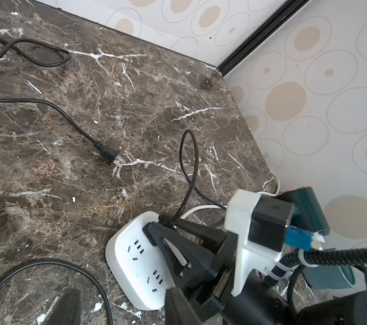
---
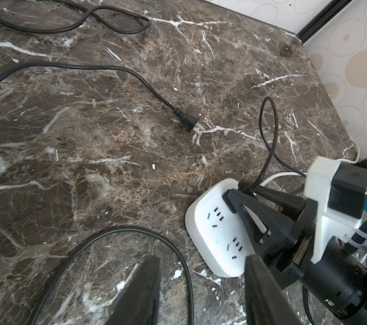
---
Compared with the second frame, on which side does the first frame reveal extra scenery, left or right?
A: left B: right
B
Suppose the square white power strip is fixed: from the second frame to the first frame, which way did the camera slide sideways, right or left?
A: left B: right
B
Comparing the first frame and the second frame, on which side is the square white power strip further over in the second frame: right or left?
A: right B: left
A
